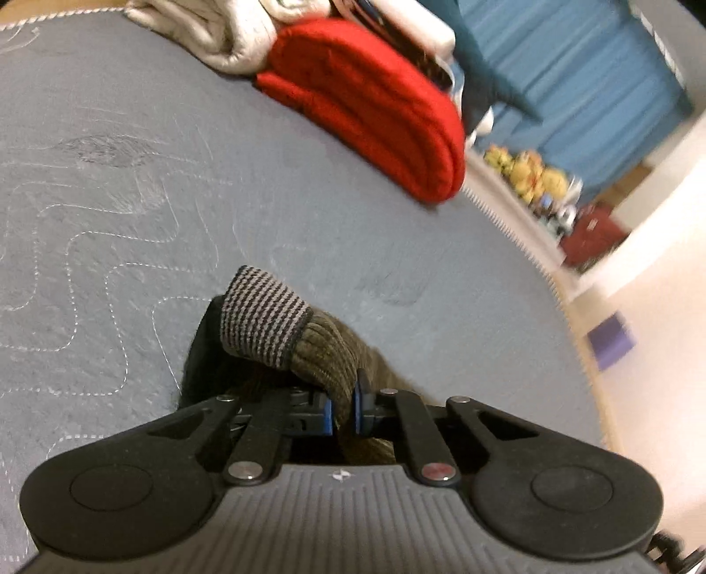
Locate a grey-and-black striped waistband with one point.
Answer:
(263, 314)

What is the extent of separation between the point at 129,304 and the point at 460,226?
0.91 meters

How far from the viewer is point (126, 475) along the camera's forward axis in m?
0.05

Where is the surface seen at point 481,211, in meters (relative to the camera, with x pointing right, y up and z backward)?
(0.578, 0.352, -1.274)

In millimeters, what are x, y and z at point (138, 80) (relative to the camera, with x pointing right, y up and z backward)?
(-384, 400, -421)

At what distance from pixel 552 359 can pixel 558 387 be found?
0.334 feet

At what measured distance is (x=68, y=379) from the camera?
16.6 centimetres

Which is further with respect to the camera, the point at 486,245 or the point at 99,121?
the point at 486,245

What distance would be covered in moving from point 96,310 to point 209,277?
120 mm

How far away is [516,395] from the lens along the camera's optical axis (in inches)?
21.39

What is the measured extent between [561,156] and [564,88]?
480 mm

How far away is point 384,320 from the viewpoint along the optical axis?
0.44 meters

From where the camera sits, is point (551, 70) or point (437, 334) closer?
point (437, 334)

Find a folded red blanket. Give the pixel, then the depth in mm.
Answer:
[374,110], 687 mm

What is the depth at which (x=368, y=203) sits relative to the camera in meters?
0.63

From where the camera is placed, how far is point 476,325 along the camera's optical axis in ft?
1.99

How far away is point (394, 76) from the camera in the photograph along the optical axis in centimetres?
60.7

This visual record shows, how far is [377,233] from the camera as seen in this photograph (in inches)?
22.63

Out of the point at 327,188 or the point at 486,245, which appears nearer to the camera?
the point at 327,188

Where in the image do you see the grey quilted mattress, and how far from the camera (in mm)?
[132,212], 282 mm
